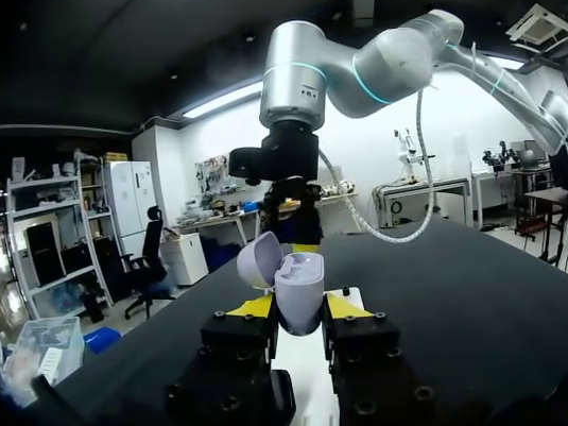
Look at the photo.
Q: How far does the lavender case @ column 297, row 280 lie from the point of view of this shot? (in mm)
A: roughly 98 millimetres
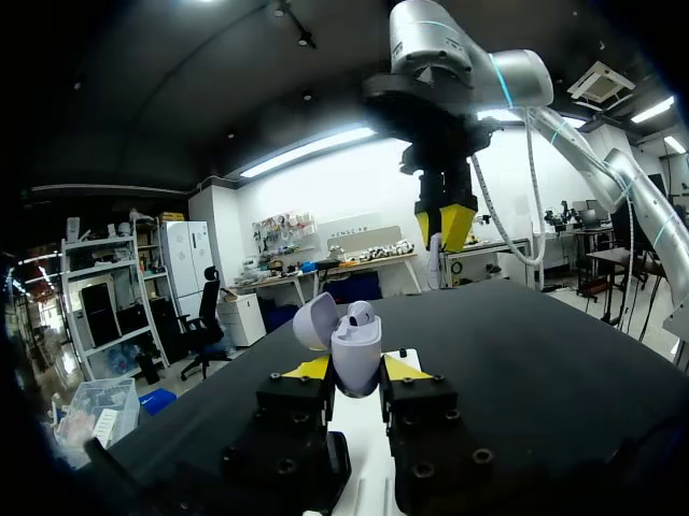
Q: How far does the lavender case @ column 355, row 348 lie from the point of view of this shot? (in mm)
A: roughly 89 millimetres
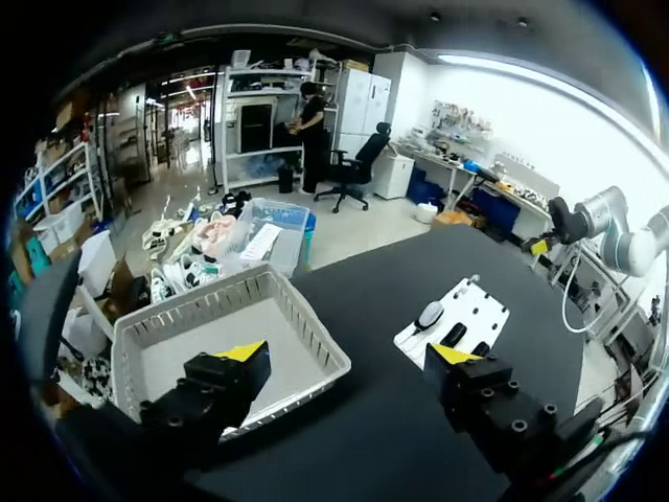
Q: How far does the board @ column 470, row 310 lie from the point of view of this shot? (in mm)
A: roughly 438 millimetres
